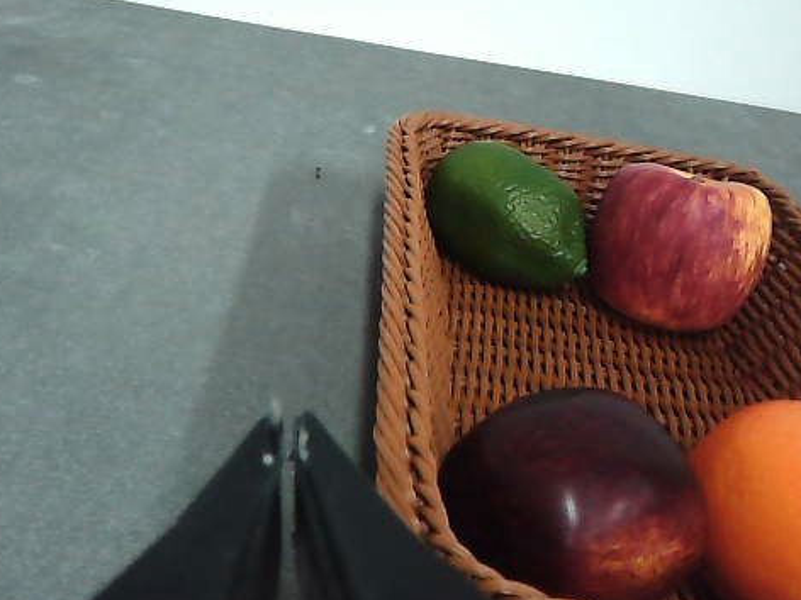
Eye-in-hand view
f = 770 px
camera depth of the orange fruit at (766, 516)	20.3 centimeters
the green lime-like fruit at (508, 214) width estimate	5.8 centimeters
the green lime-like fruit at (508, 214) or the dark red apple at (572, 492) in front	the dark red apple
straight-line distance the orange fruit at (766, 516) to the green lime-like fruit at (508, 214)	16.6 centimeters
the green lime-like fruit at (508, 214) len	8.3 centimeters
